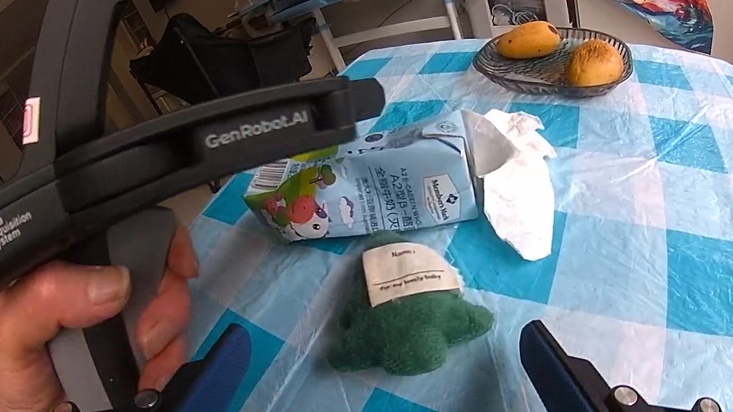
If we keep only the pixel columns to the left of the white tissue seen at x=519, y=195's center, is the white label seen at x=399, y=270's center kept? yes
Does hugging the left side of the frame give more or less clearance from the blue-and-white checked plastic cover seen at x=660, y=295 than hugging the right side? more
Suppose the blue-and-white checked plastic cover seen at x=660, y=295 gets flicked horizontally so it crosses the whole picture before leaving. Does it go right or left? left
